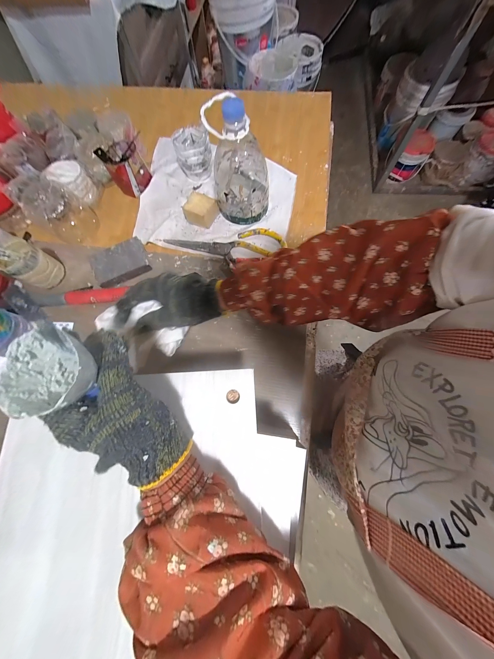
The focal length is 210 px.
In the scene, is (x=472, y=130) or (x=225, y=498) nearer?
(x=225, y=498)

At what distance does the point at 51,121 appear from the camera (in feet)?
1.413

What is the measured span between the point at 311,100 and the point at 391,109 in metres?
1.325

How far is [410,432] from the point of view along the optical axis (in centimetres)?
17.9

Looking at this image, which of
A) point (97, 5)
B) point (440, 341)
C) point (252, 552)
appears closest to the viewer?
point (252, 552)

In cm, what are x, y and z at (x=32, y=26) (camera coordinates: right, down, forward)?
(-67.9, -96.1, 67.4)

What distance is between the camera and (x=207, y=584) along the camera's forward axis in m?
0.138

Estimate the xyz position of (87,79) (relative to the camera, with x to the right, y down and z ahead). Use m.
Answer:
(-0.597, -0.936, 0.797)

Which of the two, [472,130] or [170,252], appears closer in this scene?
[170,252]

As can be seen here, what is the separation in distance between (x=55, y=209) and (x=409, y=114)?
1.905 meters

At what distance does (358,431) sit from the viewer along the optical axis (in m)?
0.209

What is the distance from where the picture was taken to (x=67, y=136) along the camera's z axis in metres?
0.432

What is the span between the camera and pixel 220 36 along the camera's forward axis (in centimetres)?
94.8

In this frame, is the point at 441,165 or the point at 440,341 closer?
the point at 440,341

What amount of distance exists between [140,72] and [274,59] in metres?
0.579

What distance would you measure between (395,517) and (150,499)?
0.178m

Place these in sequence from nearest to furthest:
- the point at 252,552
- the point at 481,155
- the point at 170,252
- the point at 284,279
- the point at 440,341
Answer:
the point at 252,552
the point at 440,341
the point at 284,279
the point at 170,252
the point at 481,155

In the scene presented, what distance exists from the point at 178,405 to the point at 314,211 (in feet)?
1.446

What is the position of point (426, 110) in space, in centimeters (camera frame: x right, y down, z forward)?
(86.3, -105.6, 102.5)

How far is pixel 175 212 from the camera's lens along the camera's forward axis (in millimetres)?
440

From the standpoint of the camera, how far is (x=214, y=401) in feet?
0.754

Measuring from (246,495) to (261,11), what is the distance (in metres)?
1.587

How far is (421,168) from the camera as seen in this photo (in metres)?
1.355
